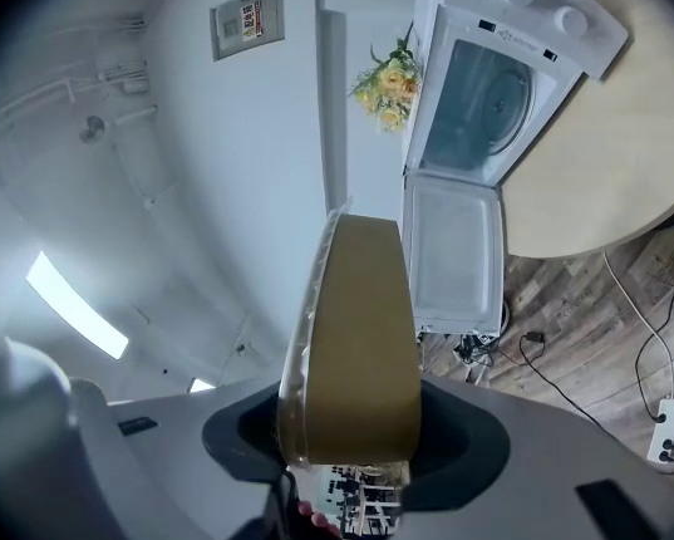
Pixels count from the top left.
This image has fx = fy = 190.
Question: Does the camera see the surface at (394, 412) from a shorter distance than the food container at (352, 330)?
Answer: yes

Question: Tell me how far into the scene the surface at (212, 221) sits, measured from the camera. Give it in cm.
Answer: About 189.3 cm.

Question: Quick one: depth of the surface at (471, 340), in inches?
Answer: Estimated at 49.9 in.

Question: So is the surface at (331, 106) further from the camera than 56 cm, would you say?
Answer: yes

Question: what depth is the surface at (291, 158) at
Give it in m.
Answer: Approximately 1.332 m.

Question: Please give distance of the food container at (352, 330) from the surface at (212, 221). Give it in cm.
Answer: It's about 234.4 cm.

